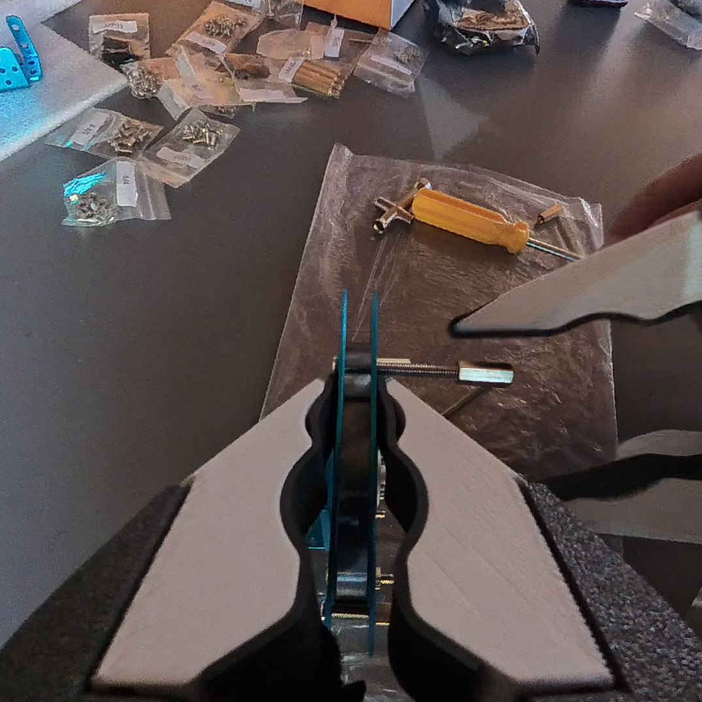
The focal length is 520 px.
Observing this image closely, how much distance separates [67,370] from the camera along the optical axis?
0.264 m

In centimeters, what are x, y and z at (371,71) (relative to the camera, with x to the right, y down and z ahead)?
(1.5, -18.6, 39.7)

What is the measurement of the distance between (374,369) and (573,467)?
0.522 feet

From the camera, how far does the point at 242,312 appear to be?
0.946 feet

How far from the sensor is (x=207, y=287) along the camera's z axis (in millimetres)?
296

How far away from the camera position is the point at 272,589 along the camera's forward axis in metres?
0.070

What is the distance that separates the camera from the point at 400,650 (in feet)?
0.229

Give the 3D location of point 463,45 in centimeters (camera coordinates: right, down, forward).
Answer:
(8.1, -21.0, 41.0)

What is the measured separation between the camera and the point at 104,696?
0.056m

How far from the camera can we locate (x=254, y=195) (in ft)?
1.101

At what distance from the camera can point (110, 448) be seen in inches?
9.50

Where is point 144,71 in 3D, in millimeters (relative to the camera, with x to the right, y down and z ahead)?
(-137, -180, 388)

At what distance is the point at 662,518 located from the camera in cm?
13.8
